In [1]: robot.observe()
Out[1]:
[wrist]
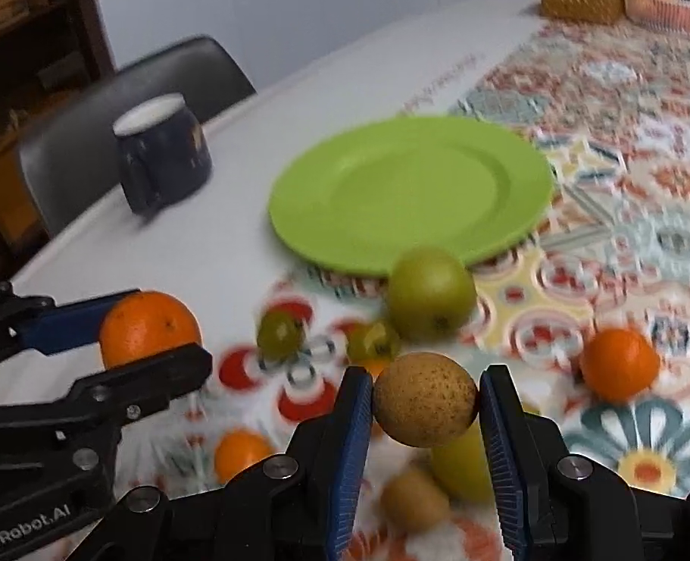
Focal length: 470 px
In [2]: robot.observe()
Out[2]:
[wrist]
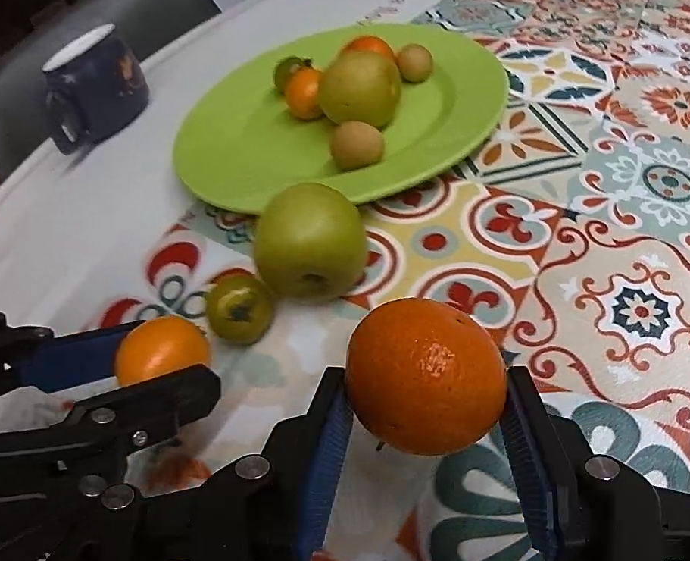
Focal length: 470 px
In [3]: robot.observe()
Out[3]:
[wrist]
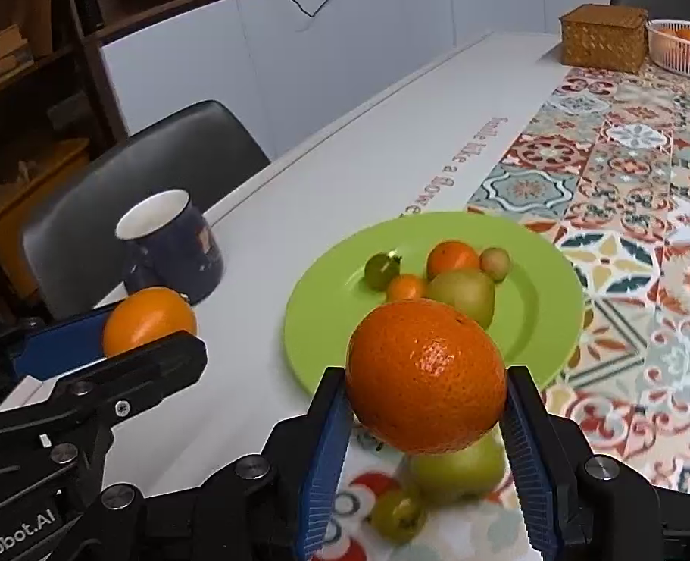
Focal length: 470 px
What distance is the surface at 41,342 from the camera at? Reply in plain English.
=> The camera is separated from the surface at 41,342 by 14.2cm.
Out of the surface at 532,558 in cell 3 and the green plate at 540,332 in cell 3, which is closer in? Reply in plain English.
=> Between the surface at 532,558 in cell 3 and the green plate at 540,332 in cell 3, the lens is nearest to the surface at 532,558 in cell 3.
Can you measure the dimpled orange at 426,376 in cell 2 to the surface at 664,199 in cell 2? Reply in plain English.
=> The Euclidean distance from the dimpled orange at 426,376 in cell 2 to the surface at 664,199 in cell 2 measures 18.6cm.
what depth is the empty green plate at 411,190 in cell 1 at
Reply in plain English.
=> Seen from the camera, the empty green plate at 411,190 in cell 1 lies at a depth of 35.8cm.
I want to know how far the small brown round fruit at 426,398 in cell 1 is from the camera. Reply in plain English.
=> The distance from the camera to the small brown round fruit at 426,398 in cell 1 is 11.1cm.
